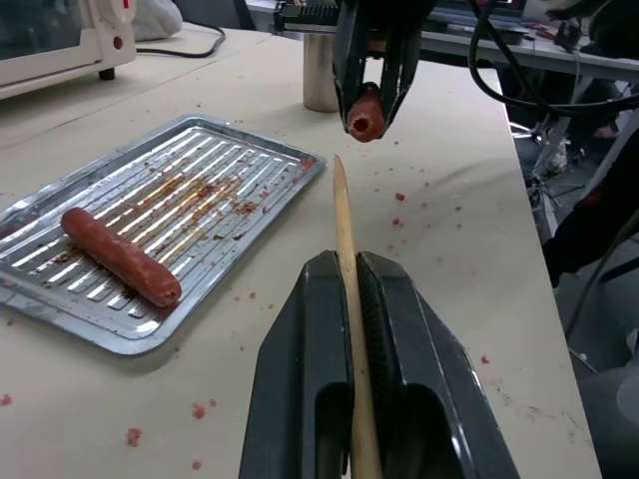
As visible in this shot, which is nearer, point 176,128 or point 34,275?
point 34,275

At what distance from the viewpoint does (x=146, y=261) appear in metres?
0.196

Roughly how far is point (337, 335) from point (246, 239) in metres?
0.181

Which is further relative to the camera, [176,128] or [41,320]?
[176,128]

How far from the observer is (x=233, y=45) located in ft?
2.212

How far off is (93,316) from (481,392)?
0.613ft

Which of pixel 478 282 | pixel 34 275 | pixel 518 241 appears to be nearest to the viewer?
pixel 34 275

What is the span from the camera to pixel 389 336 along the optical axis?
0.066 meters

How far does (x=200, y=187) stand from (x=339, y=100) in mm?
143

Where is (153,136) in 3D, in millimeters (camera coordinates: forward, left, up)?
(336, 140, 91)

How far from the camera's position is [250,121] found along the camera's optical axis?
1.341ft

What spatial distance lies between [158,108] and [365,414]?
431mm

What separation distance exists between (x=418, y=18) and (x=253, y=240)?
149 millimetres

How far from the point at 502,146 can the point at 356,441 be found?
416 mm

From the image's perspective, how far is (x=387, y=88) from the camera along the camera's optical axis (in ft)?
0.598

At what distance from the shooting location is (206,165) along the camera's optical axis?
31.6 cm

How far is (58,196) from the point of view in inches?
10.22

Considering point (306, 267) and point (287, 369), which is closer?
point (287, 369)

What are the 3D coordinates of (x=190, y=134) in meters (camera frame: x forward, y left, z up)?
(0.358, 0.116, 0.098)

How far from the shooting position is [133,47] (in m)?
0.472

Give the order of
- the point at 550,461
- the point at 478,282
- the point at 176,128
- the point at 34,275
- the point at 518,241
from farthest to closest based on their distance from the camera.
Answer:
the point at 176,128 → the point at 518,241 → the point at 478,282 → the point at 34,275 → the point at 550,461

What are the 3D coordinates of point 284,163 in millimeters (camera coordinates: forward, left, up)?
(331, 28, 66)

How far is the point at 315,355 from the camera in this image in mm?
62
